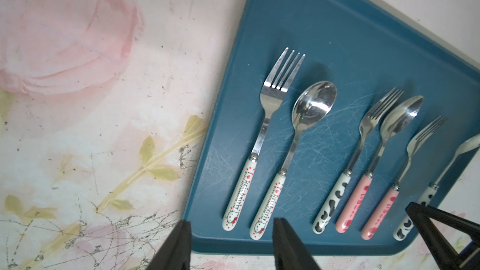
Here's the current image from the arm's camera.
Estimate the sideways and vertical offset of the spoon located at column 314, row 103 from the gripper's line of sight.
Translate 0.072 meters to the right and 0.018 meters up.

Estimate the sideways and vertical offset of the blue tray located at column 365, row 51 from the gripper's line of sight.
Translate 0.127 meters to the right and 0.055 meters up.

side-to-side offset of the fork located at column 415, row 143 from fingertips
Roughly 0.230 meters to the right for the fork located at column 415, row 143.

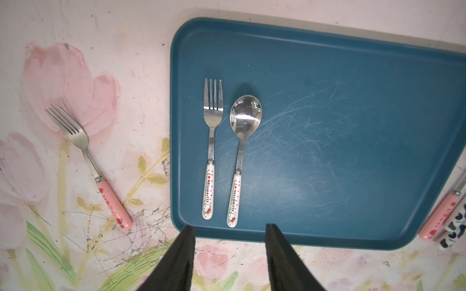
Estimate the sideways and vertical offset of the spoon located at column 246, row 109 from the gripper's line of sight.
Translate 0.018 meters to the right and 0.035 meters up.

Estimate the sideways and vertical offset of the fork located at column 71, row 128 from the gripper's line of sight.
Translate 0.202 meters to the left and 0.009 meters up.

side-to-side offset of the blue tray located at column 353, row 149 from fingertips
Roughly 0.163 meters to the right for the blue tray located at column 353, row 149.

